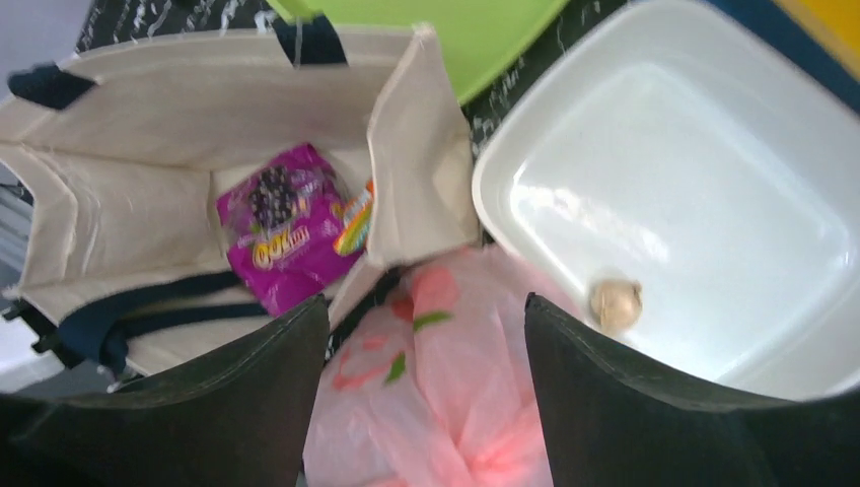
If this photo were cropped to just its right half, would most of the tote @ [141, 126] survive the crop?
Answer: no
In a Ken Burns effect going from the purple snack packet @ [282, 208] to the tote, does the view drift right or left?
Answer: left
